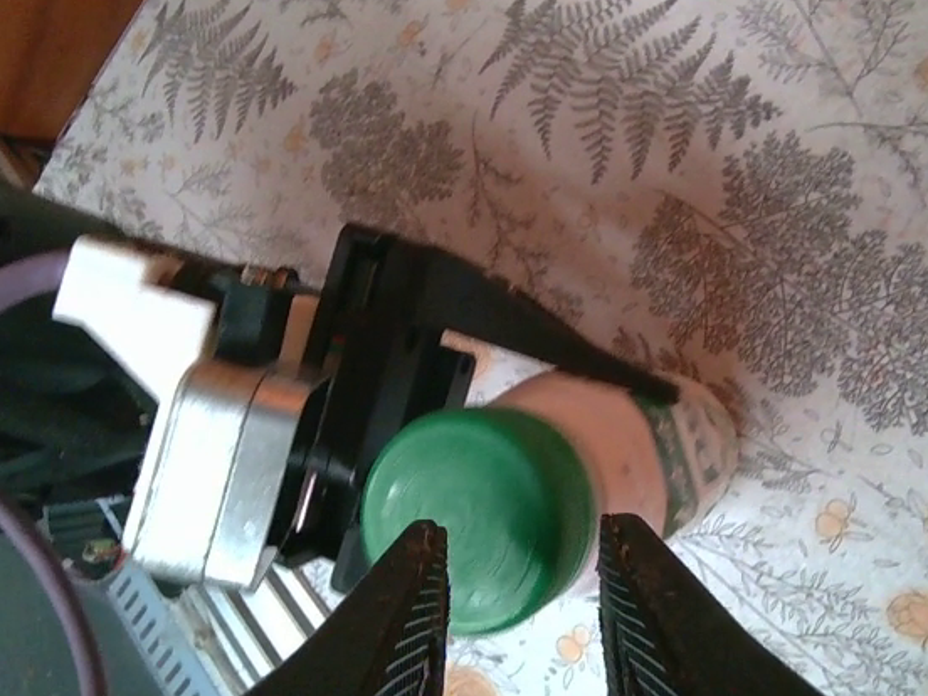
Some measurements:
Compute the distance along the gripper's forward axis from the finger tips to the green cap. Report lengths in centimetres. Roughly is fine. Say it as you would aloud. two centimetres
